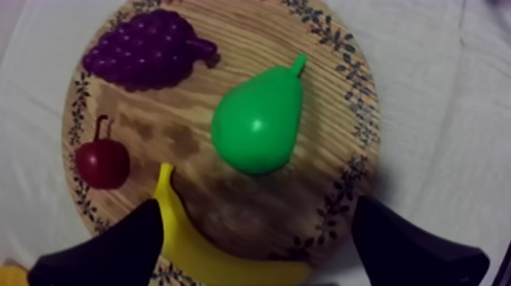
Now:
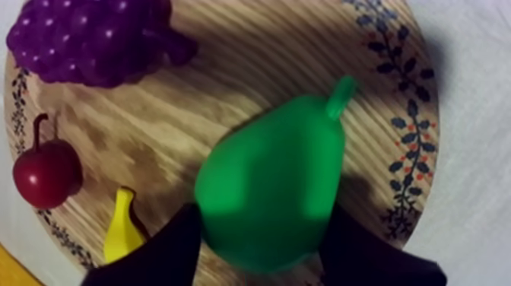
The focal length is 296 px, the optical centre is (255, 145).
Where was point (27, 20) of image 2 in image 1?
[106, 41]
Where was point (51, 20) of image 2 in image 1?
[127, 37]
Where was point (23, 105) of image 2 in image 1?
[81, 119]
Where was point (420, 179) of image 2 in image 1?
[368, 99]
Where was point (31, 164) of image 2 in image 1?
[94, 144]
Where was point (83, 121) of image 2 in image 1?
[133, 121]
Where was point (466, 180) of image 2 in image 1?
[408, 101]
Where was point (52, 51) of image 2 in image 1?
[127, 54]
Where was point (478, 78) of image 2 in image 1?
[388, 36]
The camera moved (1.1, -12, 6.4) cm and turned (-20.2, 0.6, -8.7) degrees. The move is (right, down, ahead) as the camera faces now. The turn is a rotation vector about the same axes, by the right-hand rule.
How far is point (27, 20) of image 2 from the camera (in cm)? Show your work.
In image 1: (106, 41)
Lens distortion: too large to triangulate
Depth by eye ≈ 11.9 cm
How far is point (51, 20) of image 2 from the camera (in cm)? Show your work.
In image 1: (127, 37)
Lens distortion: too large to triangulate
Depth by eye ≈ 11.5 cm
